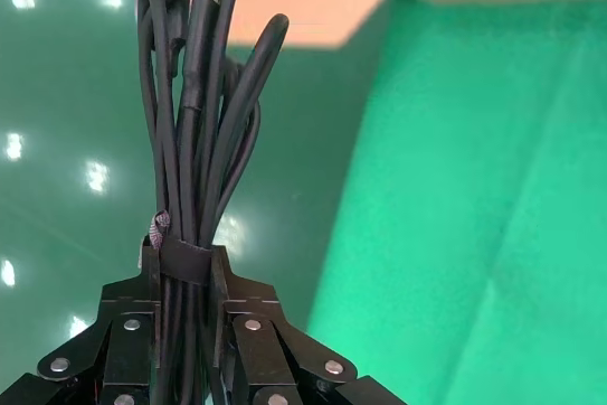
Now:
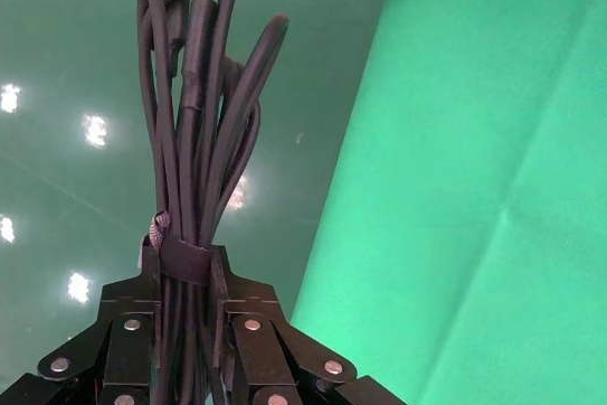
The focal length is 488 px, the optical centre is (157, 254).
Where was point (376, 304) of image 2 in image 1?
[375, 353]
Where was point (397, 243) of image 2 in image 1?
[393, 292]
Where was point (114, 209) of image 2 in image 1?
[115, 257]
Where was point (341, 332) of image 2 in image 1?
hidden
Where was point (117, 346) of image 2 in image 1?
on the gripper
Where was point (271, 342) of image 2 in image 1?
on the gripper
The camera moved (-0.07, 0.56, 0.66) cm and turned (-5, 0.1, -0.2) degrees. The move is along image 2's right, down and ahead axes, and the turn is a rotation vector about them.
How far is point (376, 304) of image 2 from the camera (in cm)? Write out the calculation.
In image 1: (375, 353)
Lens distortion: small
Corrected for the turn = (375, 353) rotated by (5, -0.1, 0.2) degrees = (371, 310)
Shift in y = 310 - 304 = 6 px, too small to triangulate
Depth by eye ~ 38.3 cm
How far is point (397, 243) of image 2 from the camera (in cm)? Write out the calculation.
In image 1: (393, 292)
Lens distortion: small
Corrected for the turn = (393, 292) rotated by (5, -0.1, 0.2) degrees = (391, 250)
Shift in y = 250 - 243 = 7 px, too small to triangulate
Depth by eye ~ 36.3 cm
